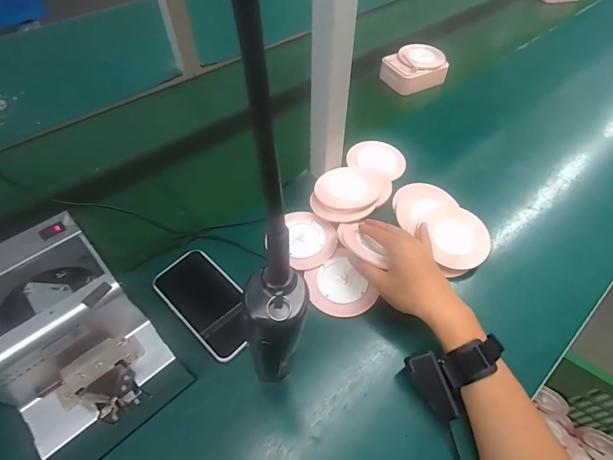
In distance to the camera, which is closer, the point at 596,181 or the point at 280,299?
the point at 280,299

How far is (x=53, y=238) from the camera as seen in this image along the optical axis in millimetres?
347

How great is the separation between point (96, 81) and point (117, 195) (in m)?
0.65

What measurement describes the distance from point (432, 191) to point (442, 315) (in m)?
0.23

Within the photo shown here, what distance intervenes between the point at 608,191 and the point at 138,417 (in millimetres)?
1392

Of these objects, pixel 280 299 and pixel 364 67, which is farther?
pixel 364 67

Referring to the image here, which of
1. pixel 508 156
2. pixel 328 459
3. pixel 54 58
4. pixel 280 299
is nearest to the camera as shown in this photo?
pixel 280 299

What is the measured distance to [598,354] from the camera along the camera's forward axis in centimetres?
120.1

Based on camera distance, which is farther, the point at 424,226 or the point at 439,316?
the point at 424,226

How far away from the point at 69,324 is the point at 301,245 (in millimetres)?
282

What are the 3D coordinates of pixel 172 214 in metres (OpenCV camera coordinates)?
(-0.227, -0.026, 0.625)

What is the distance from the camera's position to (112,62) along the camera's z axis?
1.07 metres

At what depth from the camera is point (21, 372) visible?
302 millimetres

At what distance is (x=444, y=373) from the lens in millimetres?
376

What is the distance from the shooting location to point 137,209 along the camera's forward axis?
611 mm

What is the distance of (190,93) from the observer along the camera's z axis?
79.9 cm

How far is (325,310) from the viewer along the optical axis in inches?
18.22

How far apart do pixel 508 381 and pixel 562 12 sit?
1192mm

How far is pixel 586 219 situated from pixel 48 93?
1.64 metres

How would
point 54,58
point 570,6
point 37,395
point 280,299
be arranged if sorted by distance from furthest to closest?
point 570,6
point 54,58
point 37,395
point 280,299

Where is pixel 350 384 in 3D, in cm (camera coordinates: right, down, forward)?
(5.5, 18.7, 43.3)

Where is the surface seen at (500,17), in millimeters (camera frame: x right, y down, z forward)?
(607, -662, 1096)

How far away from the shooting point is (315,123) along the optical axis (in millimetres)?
519
